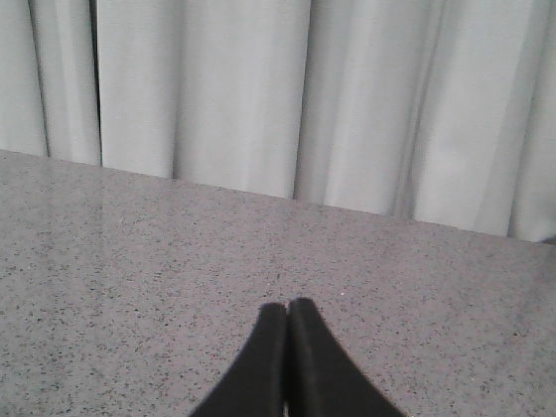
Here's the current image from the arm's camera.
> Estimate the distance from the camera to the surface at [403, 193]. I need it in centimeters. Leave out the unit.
66.6
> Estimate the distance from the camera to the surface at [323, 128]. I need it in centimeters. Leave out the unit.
63.7
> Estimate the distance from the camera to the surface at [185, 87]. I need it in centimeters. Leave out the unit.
64.1
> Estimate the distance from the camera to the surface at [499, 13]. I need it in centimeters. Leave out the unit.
54.6
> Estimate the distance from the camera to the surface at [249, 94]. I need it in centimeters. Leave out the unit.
61.7
